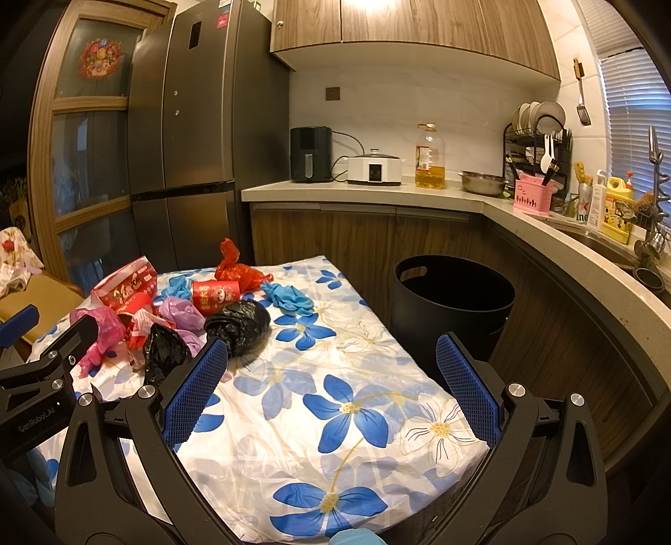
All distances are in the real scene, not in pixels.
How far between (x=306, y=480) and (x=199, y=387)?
0.604ft

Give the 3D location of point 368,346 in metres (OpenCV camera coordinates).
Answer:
(0.052, 0.116, 0.357)

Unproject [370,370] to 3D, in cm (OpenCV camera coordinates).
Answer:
(4.9, 13.2, 30.5)

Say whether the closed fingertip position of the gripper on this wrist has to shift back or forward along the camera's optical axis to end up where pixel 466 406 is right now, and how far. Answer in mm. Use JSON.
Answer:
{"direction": "back", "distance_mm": 53}

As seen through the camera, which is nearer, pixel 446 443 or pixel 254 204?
pixel 446 443

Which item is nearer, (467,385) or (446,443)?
(467,385)

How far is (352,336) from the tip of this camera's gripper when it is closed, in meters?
0.260

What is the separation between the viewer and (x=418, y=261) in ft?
1.628

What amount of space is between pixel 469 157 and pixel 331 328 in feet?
4.459

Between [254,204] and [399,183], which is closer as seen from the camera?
[254,204]

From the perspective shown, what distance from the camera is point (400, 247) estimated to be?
0.970 m

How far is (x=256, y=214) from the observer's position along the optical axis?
104.7 cm

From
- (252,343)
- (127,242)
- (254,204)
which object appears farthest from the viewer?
(127,242)

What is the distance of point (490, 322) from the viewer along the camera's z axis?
0.305 meters

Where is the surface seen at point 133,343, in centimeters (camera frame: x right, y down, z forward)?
(-25.7, 9.9, 24.6)

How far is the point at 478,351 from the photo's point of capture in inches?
13.06

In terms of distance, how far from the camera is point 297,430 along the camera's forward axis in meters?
0.228

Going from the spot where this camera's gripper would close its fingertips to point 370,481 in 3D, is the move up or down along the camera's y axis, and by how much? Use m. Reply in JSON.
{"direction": "down", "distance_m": 0.164}

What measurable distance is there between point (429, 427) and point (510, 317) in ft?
1.757

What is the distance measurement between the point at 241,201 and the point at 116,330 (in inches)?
33.29

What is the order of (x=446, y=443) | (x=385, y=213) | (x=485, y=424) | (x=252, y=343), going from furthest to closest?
(x=385, y=213)
(x=252, y=343)
(x=446, y=443)
(x=485, y=424)

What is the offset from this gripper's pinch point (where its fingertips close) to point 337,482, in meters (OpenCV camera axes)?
(0.004, 0.164, 0.044)

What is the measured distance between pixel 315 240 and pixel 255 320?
0.730m

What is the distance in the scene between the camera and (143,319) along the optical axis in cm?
27.1

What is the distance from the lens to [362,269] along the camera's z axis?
40.83 inches

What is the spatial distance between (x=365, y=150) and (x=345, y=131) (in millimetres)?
165

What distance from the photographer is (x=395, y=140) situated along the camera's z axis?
50.63 inches
